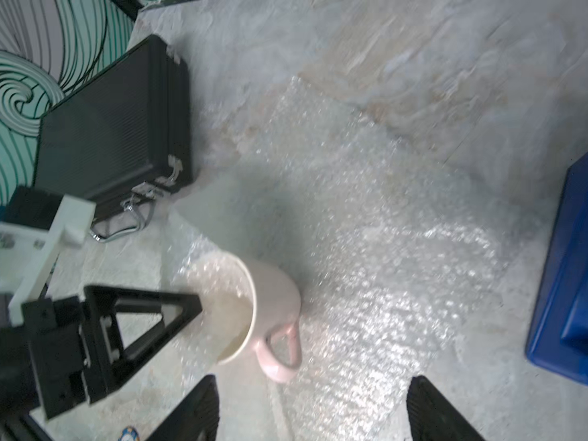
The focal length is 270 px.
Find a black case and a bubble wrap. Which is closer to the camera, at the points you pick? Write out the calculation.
Black case: at (113, 139), depth ≈ 38.3 cm
Bubble wrap: at (392, 239), depth ≈ 26.9 cm
Depths: 26.9 < 38.3
Answer: bubble wrap
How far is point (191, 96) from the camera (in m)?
0.437
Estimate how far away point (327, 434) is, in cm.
26.1
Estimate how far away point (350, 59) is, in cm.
32.6
